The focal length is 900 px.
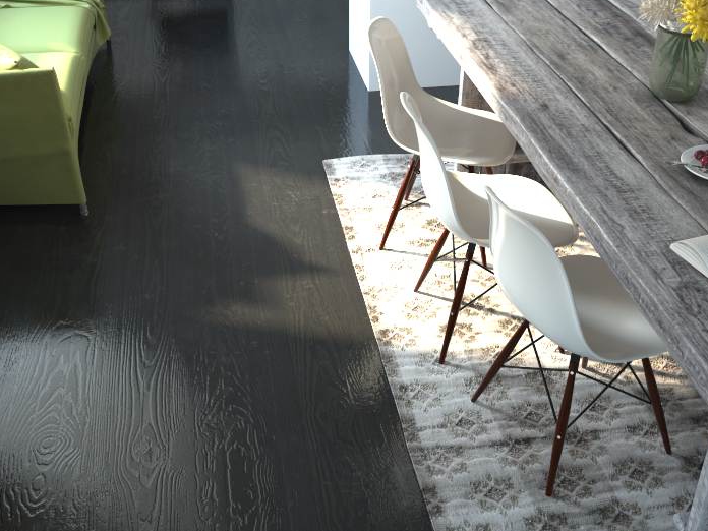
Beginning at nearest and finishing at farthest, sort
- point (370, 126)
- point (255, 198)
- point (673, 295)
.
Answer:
point (673, 295)
point (255, 198)
point (370, 126)

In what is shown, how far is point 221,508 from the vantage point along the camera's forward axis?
234 cm

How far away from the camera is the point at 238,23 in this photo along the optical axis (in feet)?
18.0

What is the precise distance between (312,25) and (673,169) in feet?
11.8

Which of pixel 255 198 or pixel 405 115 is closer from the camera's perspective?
pixel 405 115

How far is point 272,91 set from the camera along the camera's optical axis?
4.61 meters

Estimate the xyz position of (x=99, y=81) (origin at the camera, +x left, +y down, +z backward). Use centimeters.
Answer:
(135, -97, -470)

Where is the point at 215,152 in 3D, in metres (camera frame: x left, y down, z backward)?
(0.62, -0.51, -4.03)

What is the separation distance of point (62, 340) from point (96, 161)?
1.27 meters

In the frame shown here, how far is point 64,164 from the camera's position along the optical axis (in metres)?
3.45

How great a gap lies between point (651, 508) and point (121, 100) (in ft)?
10.6

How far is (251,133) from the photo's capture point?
13.7ft

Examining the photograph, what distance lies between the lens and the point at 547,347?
9.47ft

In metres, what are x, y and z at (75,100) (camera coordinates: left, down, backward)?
(1.11, -0.66, -3.56)

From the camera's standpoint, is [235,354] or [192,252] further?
[192,252]

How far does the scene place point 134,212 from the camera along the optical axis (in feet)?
11.8

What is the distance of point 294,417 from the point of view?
8.60 ft

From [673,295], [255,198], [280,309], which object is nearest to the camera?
[673,295]

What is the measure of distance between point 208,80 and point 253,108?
0.45 meters

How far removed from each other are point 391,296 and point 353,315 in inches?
6.6

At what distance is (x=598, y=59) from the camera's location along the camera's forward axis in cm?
285

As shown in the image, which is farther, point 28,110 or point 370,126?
point 370,126

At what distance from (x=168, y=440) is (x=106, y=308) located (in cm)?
69
